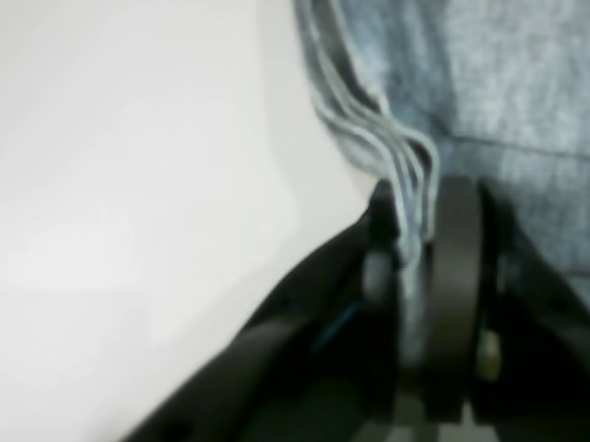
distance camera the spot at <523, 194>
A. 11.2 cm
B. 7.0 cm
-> A
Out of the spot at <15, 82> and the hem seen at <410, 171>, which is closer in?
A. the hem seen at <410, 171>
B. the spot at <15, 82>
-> A
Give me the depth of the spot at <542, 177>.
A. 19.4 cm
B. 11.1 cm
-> B
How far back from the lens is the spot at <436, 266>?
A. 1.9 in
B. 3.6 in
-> B
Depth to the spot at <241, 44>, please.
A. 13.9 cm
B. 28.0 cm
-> A
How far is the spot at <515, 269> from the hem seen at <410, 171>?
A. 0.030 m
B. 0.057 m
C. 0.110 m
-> A
